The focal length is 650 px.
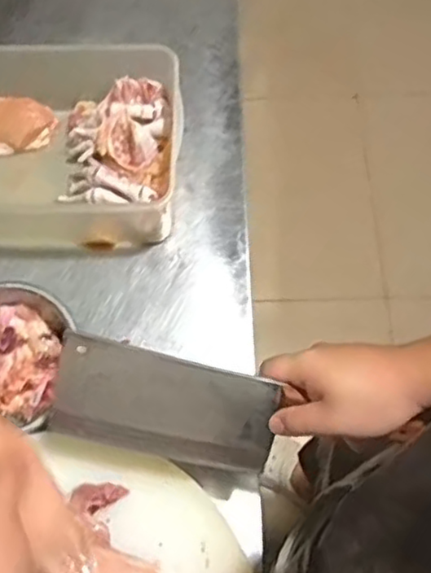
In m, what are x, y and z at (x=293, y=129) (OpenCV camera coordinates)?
(0.209, -0.428, 1.725)

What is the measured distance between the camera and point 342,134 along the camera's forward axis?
1.735 meters

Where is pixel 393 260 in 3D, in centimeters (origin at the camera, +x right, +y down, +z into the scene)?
(46.7, -7.4, 172.9)

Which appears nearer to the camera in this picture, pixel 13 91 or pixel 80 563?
pixel 80 563

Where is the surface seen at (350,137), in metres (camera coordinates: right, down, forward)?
(0.363, -0.405, 1.736)

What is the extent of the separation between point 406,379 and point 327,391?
0.193ft

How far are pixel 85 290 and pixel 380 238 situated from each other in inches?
45.56

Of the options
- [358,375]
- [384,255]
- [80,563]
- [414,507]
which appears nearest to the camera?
[414,507]

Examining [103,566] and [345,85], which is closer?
[103,566]

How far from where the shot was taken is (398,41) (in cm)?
178.6

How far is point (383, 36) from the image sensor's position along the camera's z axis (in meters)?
1.793

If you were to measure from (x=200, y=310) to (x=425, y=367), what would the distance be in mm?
315

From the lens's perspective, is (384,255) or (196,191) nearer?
(196,191)

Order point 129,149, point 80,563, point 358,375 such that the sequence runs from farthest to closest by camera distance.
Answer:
point 129,149, point 80,563, point 358,375

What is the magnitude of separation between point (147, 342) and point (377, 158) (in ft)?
3.959

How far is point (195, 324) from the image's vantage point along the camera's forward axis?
2.446 ft

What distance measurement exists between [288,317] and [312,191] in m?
0.378

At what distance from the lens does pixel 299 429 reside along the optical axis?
0.523 meters

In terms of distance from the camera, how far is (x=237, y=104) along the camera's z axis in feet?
2.730

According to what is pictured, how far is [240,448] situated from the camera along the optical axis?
1.902 feet

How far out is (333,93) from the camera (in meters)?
1.753

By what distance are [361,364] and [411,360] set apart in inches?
1.42

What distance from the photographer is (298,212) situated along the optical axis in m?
1.712
